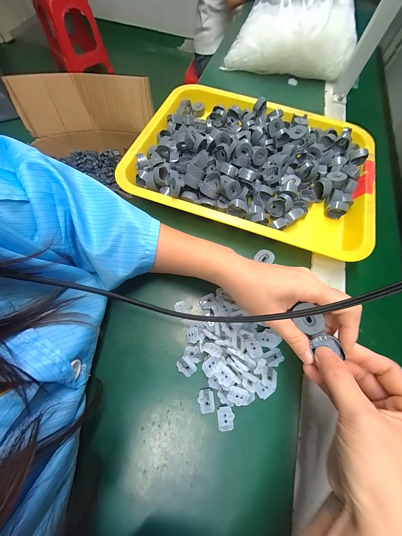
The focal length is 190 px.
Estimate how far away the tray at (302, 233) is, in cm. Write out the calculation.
Edges: (121, 160), (376, 241)
True size: about 45.3 cm
Size in the image = sqrt((376 - 121)^2 + (241 - 160)^2) = 268 px
Depth = focal length * true size / size in the image = 190 * 45.3 / 268 = 32.1 cm
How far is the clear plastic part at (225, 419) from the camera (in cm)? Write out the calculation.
Edges: (225, 406), (227, 431)
True size: about 2.7 cm
Size in the image = sqrt((227 - 225)^2 + (431 - 406)^2) = 25 px
Depth = focal length * true size / size in the image = 190 * 2.7 / 25 = 20.5 cm
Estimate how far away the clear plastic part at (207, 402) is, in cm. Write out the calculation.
Edges: (204, 388), (207, 413)
True size: about 2.7 cm
Size in the image = sqrt((207 - 204)^2 + (413 - 388)^2) = 25 px
Depth = focal length * true size / size in the image = 190 * 2.7 / 25 = 20.5 cm
